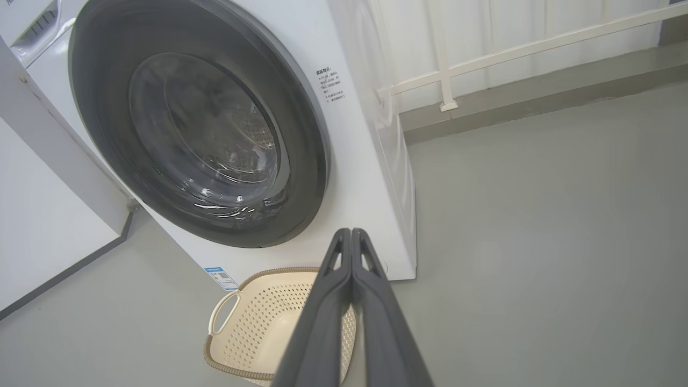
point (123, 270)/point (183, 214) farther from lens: point (123, 270)
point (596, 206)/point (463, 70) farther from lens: point (463, 70)
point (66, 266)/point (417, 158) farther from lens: point (66, 266)
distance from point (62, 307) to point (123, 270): 0.352 m
